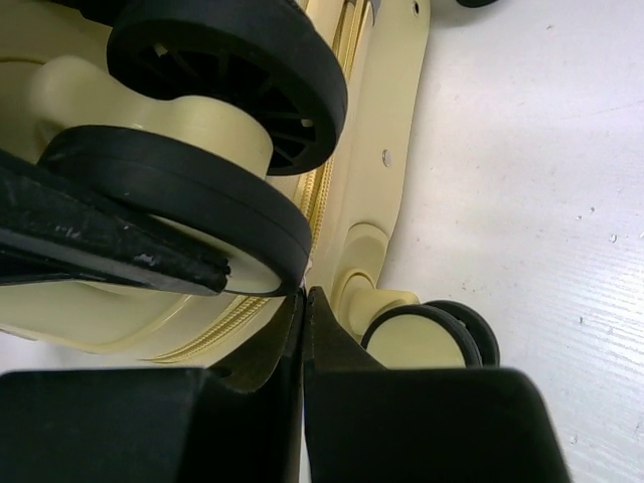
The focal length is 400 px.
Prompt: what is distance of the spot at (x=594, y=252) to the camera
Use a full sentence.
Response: The distance between the lens and the spot at (x=594, y=252) is 194 millimetres.

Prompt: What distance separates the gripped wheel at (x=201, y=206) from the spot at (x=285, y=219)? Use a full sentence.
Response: The direct distance between the gripped wheel at (x=201, y=206) and the spot at (x=285, y=219) works out to 17 millimetres.

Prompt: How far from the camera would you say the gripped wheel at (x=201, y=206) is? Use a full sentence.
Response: The gripped wheel at (x=201, y=206) is at a depth of 63 millimetres.

